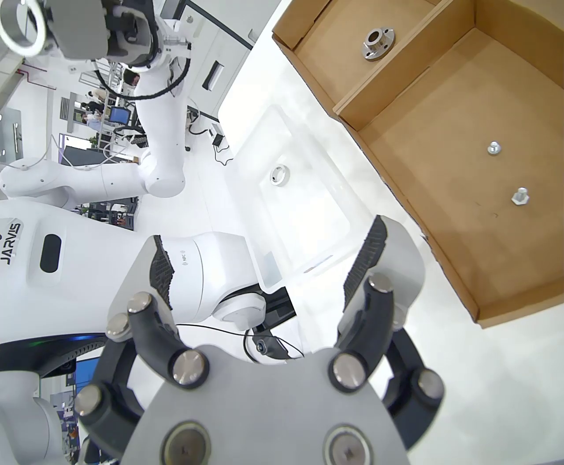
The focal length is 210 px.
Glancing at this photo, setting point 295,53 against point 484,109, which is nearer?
point 484,109

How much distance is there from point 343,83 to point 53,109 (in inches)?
233.62

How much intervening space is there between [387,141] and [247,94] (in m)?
0.471

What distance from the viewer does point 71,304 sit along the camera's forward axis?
31.2 centimetres

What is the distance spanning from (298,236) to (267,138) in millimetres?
218

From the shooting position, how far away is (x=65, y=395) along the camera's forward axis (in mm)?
2261

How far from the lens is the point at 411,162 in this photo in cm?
29.4

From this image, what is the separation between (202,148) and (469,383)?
2714mm

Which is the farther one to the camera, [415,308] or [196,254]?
[196,254]

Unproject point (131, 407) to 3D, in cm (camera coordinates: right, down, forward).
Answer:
(-4.4, 5.7, 6.2)

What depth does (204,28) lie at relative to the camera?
747mm

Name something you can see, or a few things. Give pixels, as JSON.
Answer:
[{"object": "clear plastic tray", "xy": [308, 229]}]

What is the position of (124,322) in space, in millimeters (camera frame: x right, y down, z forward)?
(-52, 34, 73)

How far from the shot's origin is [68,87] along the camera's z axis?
3.837m

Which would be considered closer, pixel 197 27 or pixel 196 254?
pixel 196 254

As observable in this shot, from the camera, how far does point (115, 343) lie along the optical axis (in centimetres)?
7.2

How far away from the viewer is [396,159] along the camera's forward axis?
0.309m

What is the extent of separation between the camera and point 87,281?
1.111ft
